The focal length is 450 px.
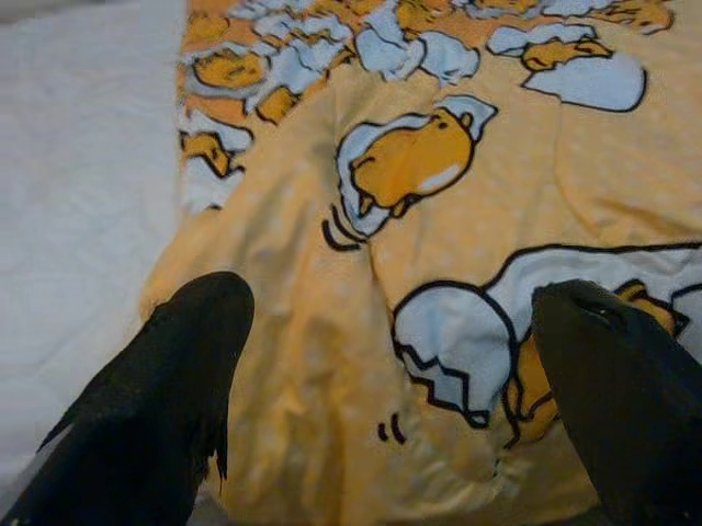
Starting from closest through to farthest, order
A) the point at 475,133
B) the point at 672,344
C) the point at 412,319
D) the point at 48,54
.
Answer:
the point at 672,344 < the point at 412,319 < the point at 475,133 < the point at 48,54

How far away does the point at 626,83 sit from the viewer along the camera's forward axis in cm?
47.7

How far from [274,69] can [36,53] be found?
1.803ft

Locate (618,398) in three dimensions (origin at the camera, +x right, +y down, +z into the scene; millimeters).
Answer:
(42, 21, 71)

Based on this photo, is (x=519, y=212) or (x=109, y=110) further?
(x=109, y=110)

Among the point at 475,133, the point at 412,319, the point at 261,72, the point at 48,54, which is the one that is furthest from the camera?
the point at 48,54

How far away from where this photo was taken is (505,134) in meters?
0.438

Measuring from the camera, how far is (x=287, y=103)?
52.6 cm

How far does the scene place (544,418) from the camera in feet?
1.199

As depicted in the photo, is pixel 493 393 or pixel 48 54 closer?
pixel 493 393

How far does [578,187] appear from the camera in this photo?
383 millimetres

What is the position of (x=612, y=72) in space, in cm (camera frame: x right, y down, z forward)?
(28.5, -21.4, 49.2)

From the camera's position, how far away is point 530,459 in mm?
410

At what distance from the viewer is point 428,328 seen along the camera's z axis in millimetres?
337

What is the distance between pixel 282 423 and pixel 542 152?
32.8 cm

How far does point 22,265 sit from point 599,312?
0.481 m

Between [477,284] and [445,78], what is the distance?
311 millimetres

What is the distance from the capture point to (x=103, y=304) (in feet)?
1.215

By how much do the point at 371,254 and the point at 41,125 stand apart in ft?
1.800

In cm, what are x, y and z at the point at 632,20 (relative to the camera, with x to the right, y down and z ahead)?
(37.1, -33.0, 59.6)

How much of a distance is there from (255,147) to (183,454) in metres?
0.437

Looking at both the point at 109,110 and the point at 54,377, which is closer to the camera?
the point at 54,377

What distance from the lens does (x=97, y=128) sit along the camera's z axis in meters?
0.585
